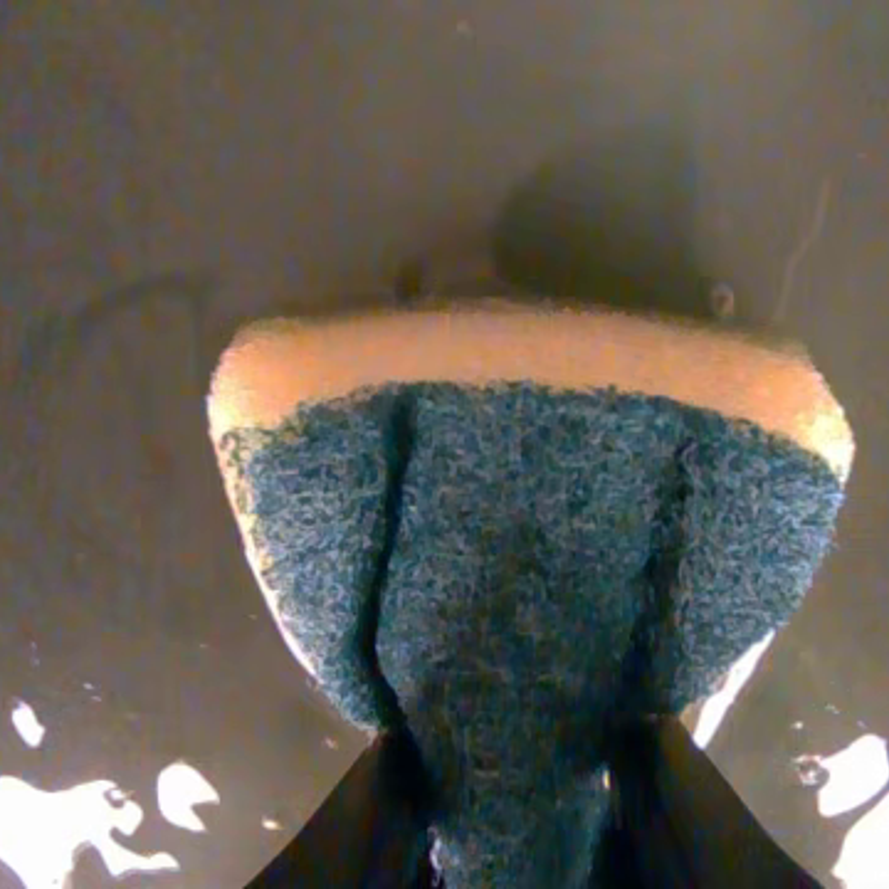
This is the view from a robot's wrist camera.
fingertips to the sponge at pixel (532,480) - 1.4in.
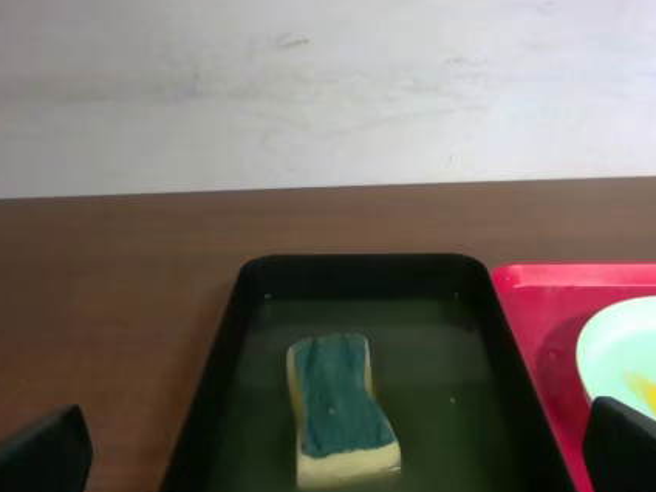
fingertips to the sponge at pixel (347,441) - 6.9in.
